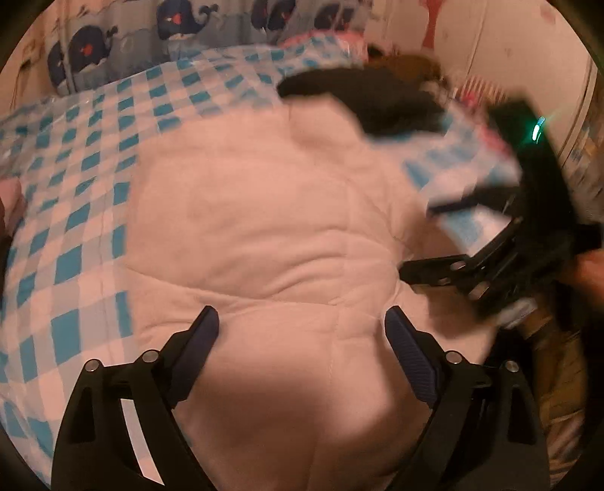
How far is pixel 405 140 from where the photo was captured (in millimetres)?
412

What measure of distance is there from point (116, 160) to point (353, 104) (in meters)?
0.493

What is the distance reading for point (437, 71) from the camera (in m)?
0.825

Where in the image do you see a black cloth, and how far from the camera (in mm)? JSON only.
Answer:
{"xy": [370, 102], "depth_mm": 399}

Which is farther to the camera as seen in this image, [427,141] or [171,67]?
[171,67]

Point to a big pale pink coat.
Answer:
(264, 227)

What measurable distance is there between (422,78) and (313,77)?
0.745 meters

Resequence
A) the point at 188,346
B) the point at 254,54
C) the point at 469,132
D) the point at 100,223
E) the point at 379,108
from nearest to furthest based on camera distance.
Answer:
the point at 188,346, the point at 100,223, the point at 379,108, the point at 469,132, the point at 254,54

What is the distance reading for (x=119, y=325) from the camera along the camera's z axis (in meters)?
0.165

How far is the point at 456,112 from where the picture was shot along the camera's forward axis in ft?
1.775

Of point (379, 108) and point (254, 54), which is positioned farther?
point (254, 54)

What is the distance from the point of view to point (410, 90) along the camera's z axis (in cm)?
43.5

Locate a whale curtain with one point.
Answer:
[113,42]

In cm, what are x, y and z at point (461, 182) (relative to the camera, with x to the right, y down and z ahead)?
(30.4, -11.8, 34.9)

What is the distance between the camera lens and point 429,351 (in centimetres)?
7.5

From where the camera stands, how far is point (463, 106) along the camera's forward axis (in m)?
0.595

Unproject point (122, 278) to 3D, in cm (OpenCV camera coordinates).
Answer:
(-19.2, 3.6, 19.4)

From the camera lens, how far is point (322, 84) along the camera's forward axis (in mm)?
464

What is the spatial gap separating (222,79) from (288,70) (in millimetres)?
330

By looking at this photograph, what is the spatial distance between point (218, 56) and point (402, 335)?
38.85 inches
